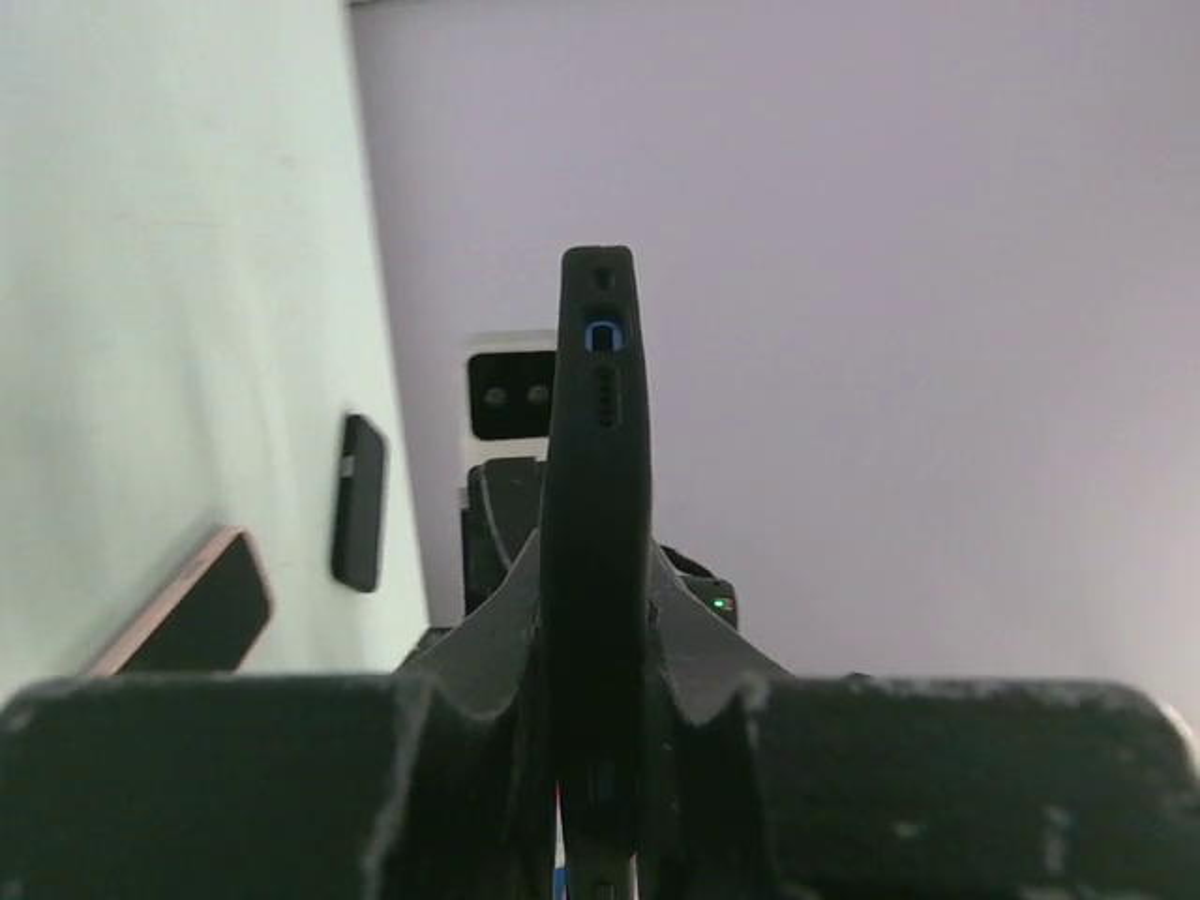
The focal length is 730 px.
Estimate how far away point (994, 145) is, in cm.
78.0
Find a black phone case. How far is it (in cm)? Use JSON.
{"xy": [364, 449], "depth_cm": 66.4}
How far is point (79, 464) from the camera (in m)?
0.347
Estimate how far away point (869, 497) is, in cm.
85.6
